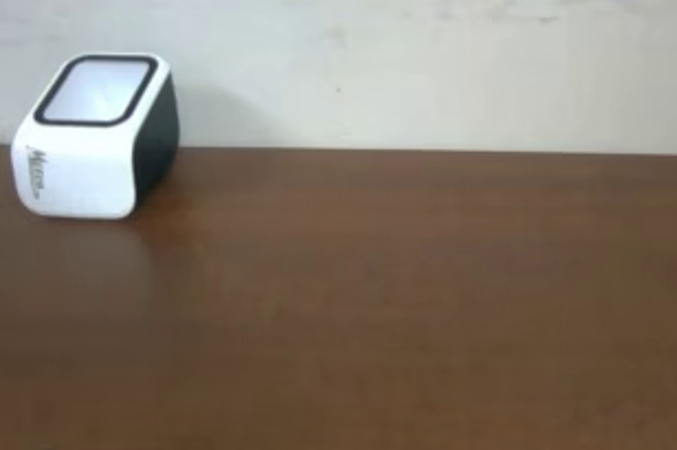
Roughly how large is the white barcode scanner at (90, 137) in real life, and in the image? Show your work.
Real size ≈ 11.7 cm
Edges: (16, 137), (176, 137)
Apparent size = 176 - 16 = 160 px
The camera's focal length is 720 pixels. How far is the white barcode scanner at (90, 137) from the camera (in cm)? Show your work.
Distance from the camera = focal length · real size / apparent size = 720 · 11.7 / 160 = 52.6 cm
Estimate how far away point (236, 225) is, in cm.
51.7
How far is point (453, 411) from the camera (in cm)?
34.9
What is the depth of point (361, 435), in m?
0.335
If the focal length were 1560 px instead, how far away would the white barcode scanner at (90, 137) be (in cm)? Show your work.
Distance from the camera = focal length · real size / apparent size = 1560 · 11.7 / 160 = 114.1 cm
